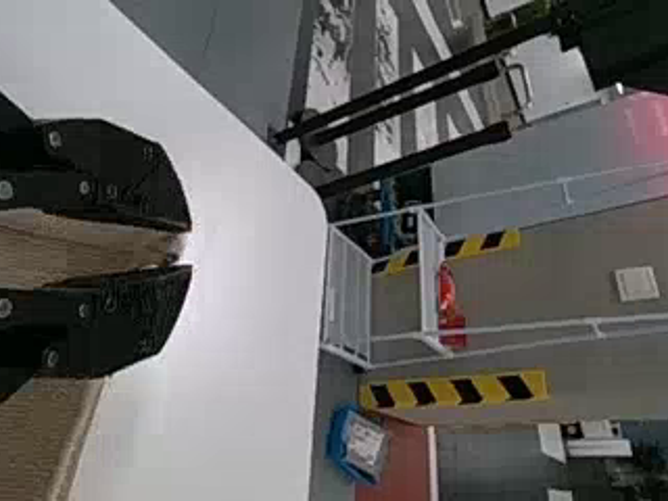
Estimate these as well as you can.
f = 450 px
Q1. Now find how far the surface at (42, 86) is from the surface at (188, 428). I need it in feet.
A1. Measured point to point, the surface at (188, 428) and the surface at (42, 86) are 0.7 ft apart.

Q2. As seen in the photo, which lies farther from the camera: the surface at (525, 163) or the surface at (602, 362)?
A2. Of the surface at (525, 163) and the surface at (602, 362), the more distant from the viewpoint is the surface at (525, 163).

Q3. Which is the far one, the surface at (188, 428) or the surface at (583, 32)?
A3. Comparing how far the surface at (188, 428) and the surface at (583, 32) are from the camera, the farther is the surface at (583, 32).

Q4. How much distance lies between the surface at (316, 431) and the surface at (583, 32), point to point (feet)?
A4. As the crow flies, the surface at (316, 431) to the surface at (583, 32) is 5.3 ft.

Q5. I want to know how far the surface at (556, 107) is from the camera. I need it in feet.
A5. Along the camera's viewing axis, the surface at (556, 107) is 30.4 ft out.

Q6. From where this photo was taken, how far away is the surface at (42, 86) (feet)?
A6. The distance between the lens and the surface at (42, 86) is 0.8 ft.

